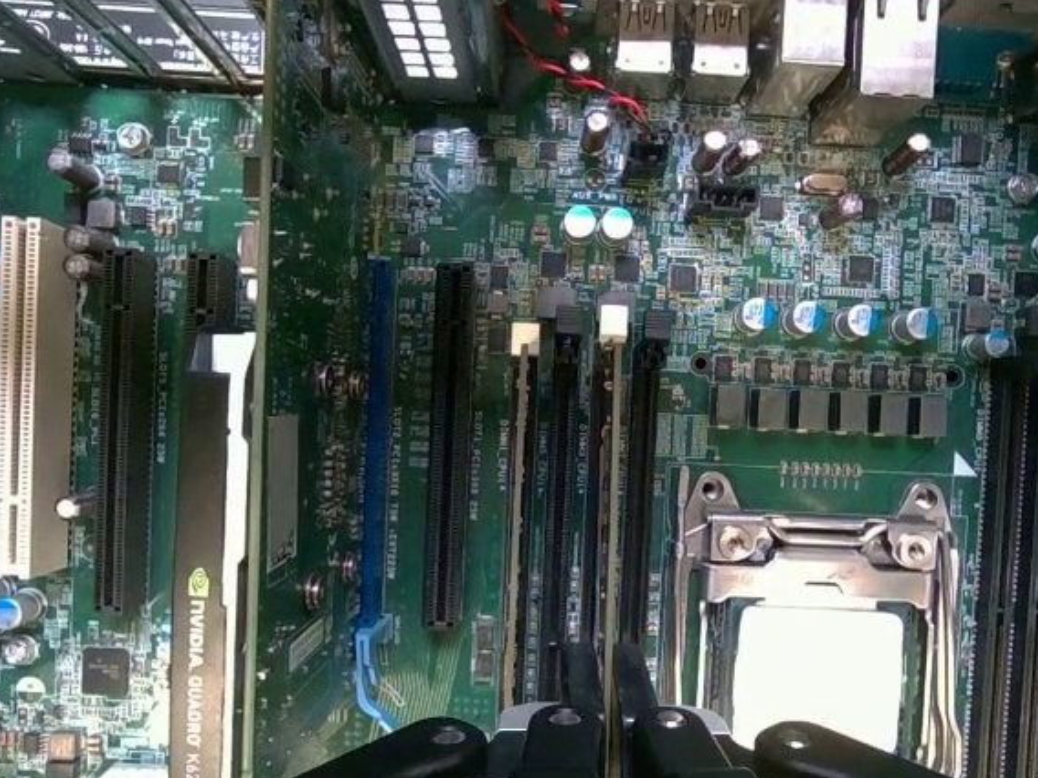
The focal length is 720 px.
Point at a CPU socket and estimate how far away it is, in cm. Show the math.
Pixel: (819, 627)
Endpoints: (674, 616), (959, 629)
Size in pixels = √((959 - 674)² + (629 - 616)²) = 285 px
Physical size ≈ 7.4 cm
Depth = focal length × physical size / size in pixels = 720 × 7.4 / 285 = 18.7 cm
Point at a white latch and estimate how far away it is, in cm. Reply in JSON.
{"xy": [613, 322], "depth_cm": 16.6}
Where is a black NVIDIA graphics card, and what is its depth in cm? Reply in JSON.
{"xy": [216, 585], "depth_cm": 11.5}
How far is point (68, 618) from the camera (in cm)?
18.4
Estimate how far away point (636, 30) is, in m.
0.167
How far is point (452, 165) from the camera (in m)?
0.183
